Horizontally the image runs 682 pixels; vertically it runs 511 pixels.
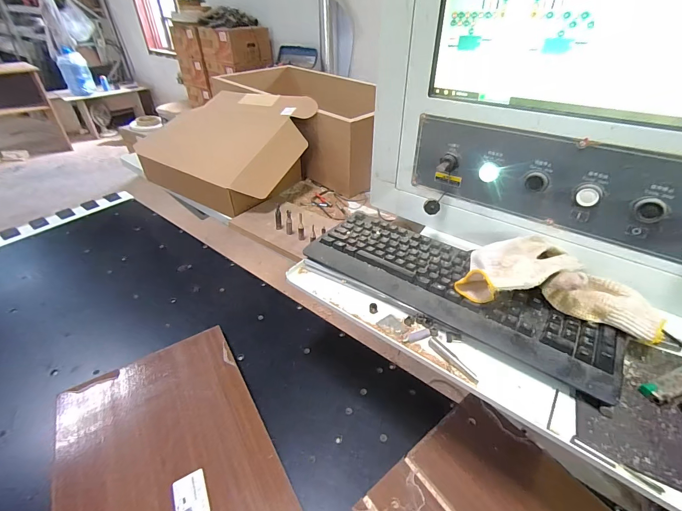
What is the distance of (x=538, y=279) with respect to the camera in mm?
417

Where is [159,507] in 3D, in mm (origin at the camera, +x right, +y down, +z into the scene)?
(-248, 344, 460)

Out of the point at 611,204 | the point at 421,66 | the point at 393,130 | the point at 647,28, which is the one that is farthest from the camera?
the point at 393,130

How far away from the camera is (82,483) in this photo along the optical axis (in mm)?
482

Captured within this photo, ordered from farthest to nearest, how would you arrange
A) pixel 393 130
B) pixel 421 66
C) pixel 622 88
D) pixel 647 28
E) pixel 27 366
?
pixel 27 366
pixel 393 130
pixel 421 66
pixel 622 88
pixel 647 28

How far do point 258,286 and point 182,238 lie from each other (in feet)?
1.074

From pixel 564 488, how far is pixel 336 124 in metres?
0.794

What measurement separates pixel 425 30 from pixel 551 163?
258 mm

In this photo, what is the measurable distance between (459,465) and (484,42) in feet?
1.986

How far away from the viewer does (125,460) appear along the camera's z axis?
20.17 inches

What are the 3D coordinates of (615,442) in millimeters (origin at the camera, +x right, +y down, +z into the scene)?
(279, 190, 337)

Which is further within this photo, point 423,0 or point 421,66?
point 421,66

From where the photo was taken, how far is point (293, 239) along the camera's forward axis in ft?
2.330

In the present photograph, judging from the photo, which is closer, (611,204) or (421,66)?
(611,204)

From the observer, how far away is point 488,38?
42.8cm

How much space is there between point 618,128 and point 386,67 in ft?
1.057

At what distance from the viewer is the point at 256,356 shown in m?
0.670

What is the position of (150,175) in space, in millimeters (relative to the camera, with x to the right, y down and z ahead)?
(-542, -229, 930)

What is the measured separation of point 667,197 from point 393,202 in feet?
1.251

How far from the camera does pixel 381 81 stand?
0.527 meters

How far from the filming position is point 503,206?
50.8 cm

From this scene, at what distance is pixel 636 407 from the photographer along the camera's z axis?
36.3 centimetres

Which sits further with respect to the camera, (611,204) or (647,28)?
(611,204)
